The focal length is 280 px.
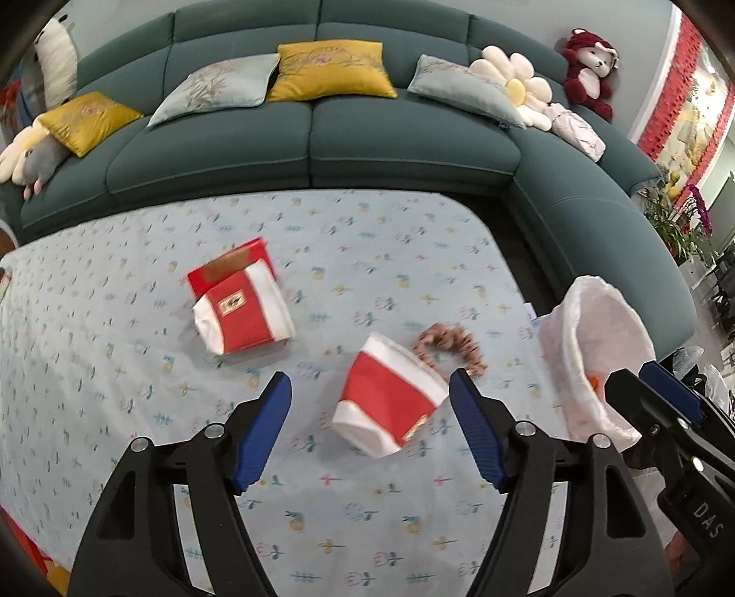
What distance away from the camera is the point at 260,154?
66.2 cm

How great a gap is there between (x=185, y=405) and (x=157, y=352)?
69 millimetres

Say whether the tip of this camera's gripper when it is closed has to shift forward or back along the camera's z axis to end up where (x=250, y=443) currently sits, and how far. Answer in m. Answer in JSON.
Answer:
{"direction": "back", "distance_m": 0.058}

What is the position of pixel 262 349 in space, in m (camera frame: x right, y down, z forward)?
(-0.103, 0.049, 0.256)

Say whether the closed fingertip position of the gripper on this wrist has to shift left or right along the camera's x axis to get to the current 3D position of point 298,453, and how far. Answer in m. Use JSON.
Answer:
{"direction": "left", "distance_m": 0.058}

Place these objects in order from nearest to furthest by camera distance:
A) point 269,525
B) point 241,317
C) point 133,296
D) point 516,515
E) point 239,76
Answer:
1. point 516,515
2. point 269,525
3. point 241,317
4. point 133,296
5. point 239,76

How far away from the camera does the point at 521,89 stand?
3.110 feet

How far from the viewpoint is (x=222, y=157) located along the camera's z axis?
2.086ft

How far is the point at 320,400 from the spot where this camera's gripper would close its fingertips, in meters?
0.128

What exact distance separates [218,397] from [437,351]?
0.218 meters

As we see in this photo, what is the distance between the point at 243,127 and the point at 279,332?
27.57 inches

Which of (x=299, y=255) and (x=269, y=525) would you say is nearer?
(x=269, y=525)

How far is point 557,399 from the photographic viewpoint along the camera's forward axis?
0.836 feet

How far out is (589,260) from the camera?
1.814 feet

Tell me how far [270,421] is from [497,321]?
0.285m

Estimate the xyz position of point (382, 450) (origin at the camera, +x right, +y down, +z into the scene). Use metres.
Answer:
(0.011, 0.114, 0.190)

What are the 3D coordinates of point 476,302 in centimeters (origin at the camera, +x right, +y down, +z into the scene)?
(12.8, 0.5, 31.8)

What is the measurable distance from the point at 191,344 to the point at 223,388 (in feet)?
0.205

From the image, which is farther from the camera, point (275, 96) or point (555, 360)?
point (275, 96)

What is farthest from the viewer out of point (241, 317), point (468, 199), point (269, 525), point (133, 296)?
point (468, 199)

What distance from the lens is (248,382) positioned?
0.236 meters

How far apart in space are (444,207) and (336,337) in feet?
0.904

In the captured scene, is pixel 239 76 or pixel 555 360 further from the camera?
pixel 239 76

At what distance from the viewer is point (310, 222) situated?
0.361m

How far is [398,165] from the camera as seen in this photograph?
0.755 metres

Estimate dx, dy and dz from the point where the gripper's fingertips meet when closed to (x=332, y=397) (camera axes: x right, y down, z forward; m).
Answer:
(-0.032, 0.054, 0.110)

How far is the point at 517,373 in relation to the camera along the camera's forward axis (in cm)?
27.1
